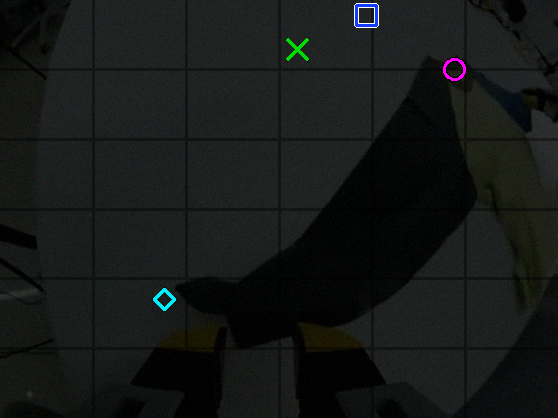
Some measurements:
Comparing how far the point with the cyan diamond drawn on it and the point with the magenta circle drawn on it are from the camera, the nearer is the point with the cyan diamond drawn on it.
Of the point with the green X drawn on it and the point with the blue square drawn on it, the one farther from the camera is the point with the blue square drawn on it.
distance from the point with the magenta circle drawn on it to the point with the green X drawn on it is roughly three hundred seven millimetres
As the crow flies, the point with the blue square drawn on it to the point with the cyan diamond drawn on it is four hundred fifty-six millimetres.
